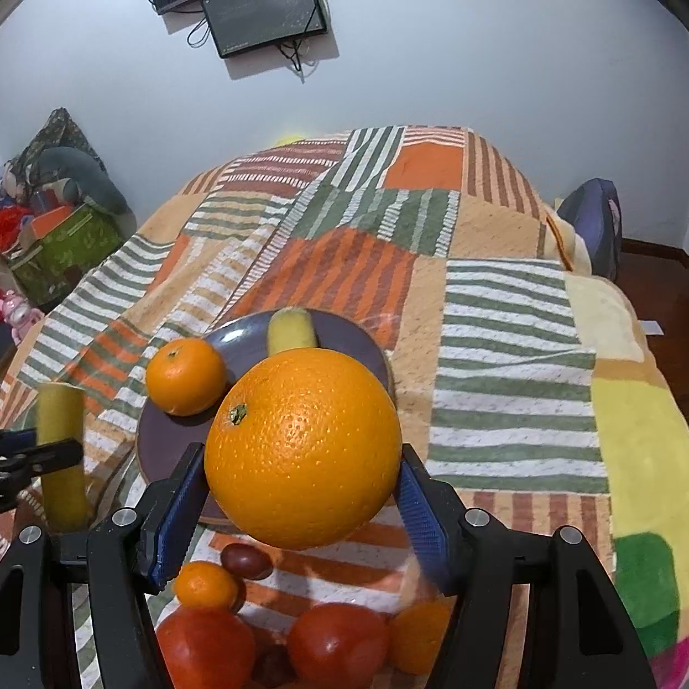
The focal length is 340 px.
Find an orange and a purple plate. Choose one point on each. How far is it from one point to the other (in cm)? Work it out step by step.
Orange: at (306, 440), depth ~ 8.5 cm
Purple plate: at (164, 438), depth ~ 24.4 cm
Offset in the image plane ~ 11.0 cm
Depth offset = 24.4 - 8.5 = 15.9 cm
Straight-line distance = sqrt(offset in the image plane**2 + depth offset**2) = sqrt(11.0**2 + 15.9**2) = 19.3 cm
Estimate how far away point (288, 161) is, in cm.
52.0
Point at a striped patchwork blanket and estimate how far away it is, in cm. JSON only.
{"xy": [536, 400], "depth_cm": 19.1}
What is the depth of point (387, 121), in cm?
99.2
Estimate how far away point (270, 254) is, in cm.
38.8
